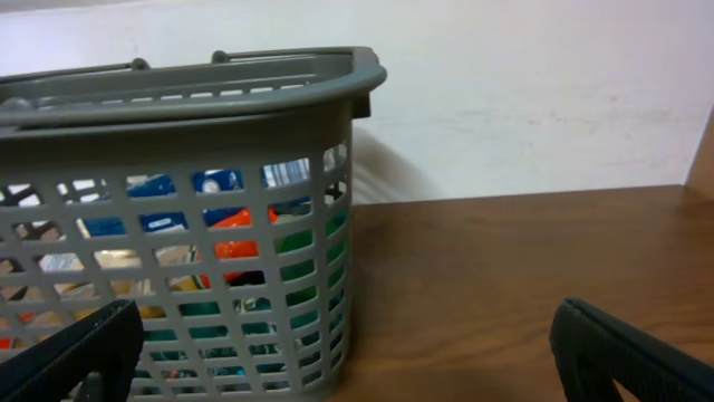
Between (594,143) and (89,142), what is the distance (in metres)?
0.700

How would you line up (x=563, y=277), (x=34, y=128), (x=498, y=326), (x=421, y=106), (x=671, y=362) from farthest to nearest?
(x=421, y=106), (x=563, y=277), (x=498, y=326), (x=34, y=128), (x=671, y=362)

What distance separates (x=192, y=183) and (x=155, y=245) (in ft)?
0.165

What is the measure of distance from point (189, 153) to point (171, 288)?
10.6 centimetres

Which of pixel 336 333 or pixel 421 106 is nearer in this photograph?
pixel 336 333

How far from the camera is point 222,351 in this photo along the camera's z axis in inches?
10.85

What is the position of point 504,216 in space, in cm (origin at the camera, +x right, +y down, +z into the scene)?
(25.0, 2.7, 59.7)

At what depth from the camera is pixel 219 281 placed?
0.746ft

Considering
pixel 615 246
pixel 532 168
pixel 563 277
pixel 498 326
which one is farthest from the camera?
pixel 532 168

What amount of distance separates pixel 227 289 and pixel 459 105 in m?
0.488

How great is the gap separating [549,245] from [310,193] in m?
0.438

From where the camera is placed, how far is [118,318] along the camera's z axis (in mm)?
85

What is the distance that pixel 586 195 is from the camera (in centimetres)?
63.3

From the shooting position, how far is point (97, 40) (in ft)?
1.799

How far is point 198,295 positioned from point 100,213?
0.075 meters

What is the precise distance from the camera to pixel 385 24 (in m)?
0.537

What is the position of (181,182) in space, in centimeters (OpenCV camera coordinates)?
(-9.1, -0.9, 19.0)

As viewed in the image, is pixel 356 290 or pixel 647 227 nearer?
pixel 356 290

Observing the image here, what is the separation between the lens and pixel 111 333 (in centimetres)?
8.2

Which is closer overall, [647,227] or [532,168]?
[647,227]

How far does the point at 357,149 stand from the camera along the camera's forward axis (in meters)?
0.629

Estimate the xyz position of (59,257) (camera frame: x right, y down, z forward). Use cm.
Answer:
(-19.2, 3.8, 23.4)

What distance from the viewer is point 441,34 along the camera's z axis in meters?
0.541
